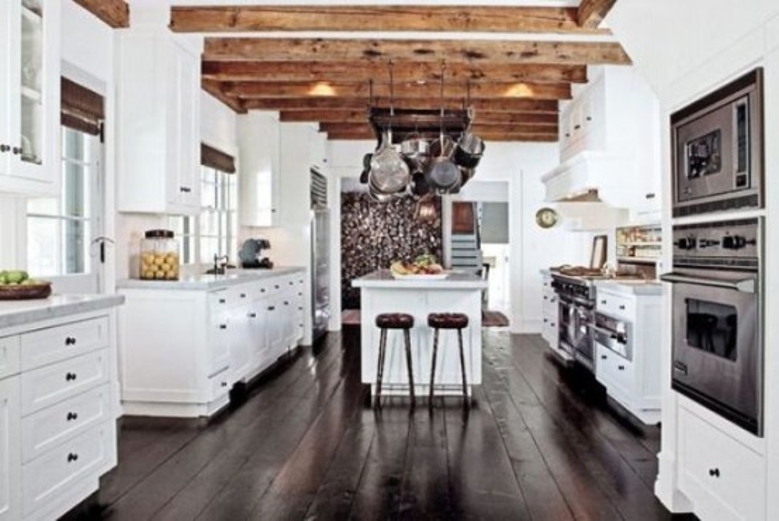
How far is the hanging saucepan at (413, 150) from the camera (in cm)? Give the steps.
Edges: (416, 134), (416, 171)
True span ≈ 31.2 cm
Apparent span = 171 - 134 = 37 px
Focal length ≈ 620 px
Depth = focal length * true span / apparent span = 620 * 31.2 / 37 = 522.8 cm
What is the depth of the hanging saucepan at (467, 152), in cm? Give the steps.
Edges: (476, 135), (461, 166)
True span ≈ 30.0 cm
Apparent span = sqrt((476 - 461)^2 + (166 - 135)^2) = 34 px
Depth = focal length * true span / apparent span = 620 * 30.0 / 34 = 547.1 cm
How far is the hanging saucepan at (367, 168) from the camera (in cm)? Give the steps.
Edges: (368, 153), (363, 184)
True span ≈ 29.9 cm
Apparent span = sqrt((368 - 363)^2 + (184 - 153)^2) = 31 px
Depth = focal length * true span / apparent span = 620 * 29.9 / 31 = 598.0 cm
